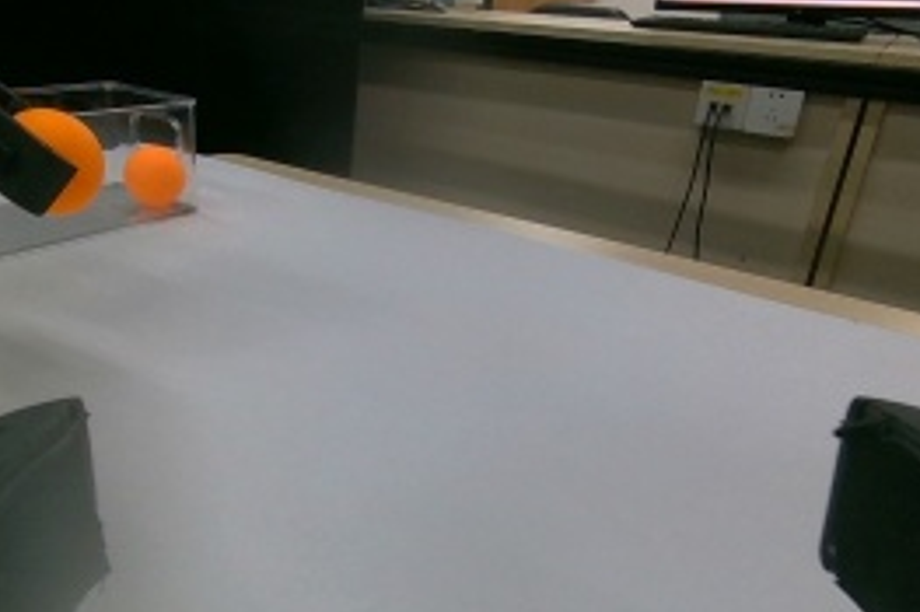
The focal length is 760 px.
grip width for the orange ball at (152, 169):
3.7 centimeters
the orange ball at (152, 169) depth estimate:
47.4 centimeters
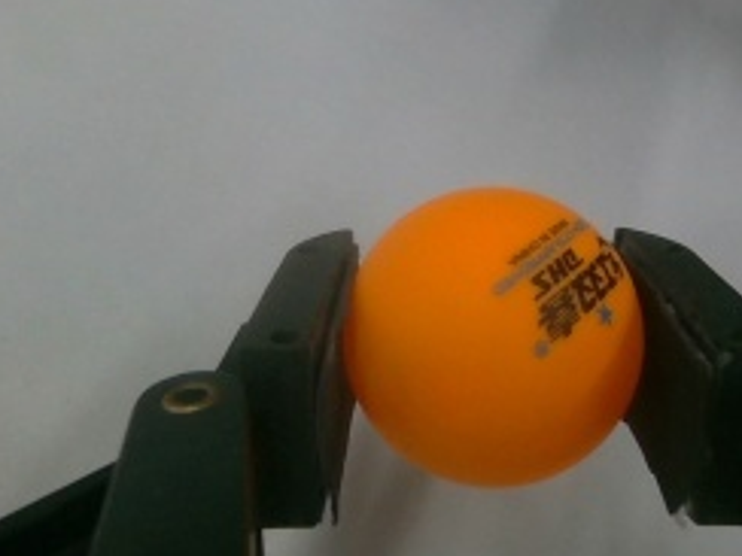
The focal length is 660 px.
the orange ball at (494, 332) depth estimate:
6.4 centimeters
